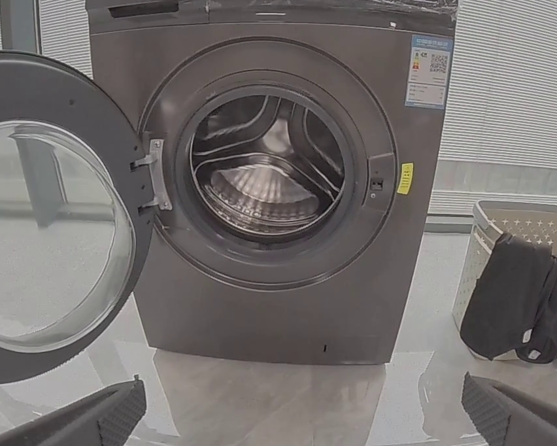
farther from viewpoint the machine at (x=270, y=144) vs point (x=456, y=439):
the machine at (x=270, y=144)
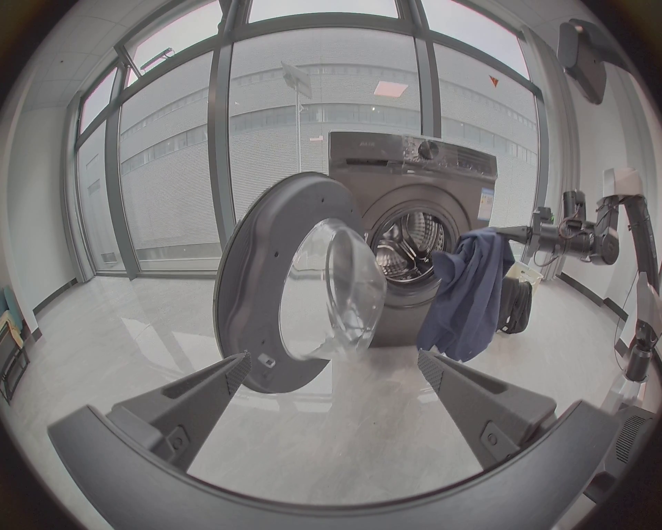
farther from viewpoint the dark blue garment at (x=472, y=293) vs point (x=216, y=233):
point (x=216, y=233)
